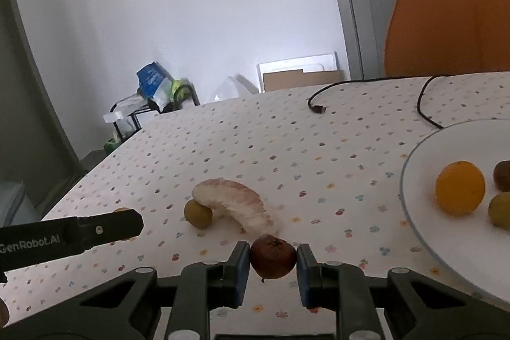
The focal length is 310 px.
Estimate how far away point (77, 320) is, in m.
0.054
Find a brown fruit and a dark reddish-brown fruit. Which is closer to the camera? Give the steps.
Brown fruit: at (508, 176), depth ≈ 19.6 cm
Dark reddish-brown fruit: at (271, 256), depth ≈ 12.3 cm
Depths: 12.3 < 19.6
Closer to the camera: dark reddish-brown fruit
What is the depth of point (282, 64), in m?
1.694
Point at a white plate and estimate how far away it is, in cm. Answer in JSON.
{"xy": [487, 256], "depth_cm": 16.6}
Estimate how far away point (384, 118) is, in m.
0.367
